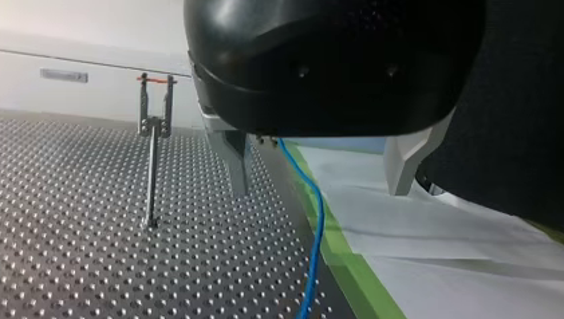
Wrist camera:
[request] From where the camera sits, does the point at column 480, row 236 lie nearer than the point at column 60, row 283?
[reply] Nope.
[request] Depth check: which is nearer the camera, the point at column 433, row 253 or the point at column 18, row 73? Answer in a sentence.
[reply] Between the point at column 433, row 253 and the point at column 18, row 73, the one more in the foreground is the point at column 433, row 253.
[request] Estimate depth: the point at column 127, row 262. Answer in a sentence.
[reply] The point at column 127, row 262 sits 0.392 meters from the camera.
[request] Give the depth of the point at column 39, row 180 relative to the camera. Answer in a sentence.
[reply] The camera sees the point at column 39, row 180 at a depth of 0.521 meters.
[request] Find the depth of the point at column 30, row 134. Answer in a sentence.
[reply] The depth of the point at column 30, row 134 is 0.659 meters.
